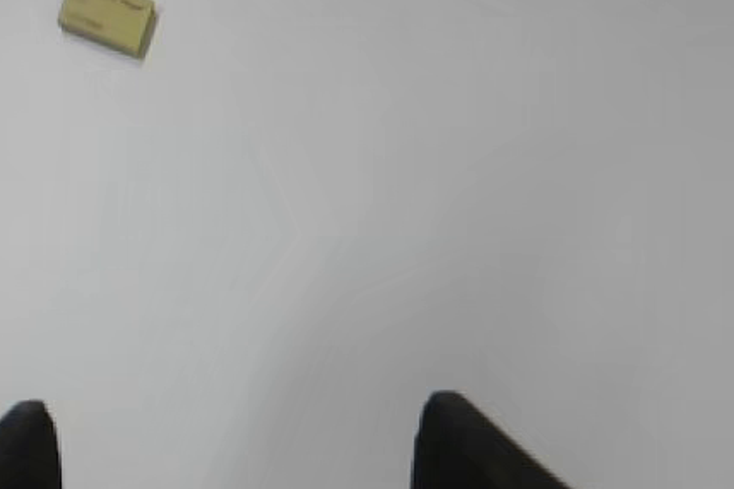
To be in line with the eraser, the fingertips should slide 4.8 centimeters left.
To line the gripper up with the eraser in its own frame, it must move 3.7 centimeters up.
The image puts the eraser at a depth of 31.4 centimeters.
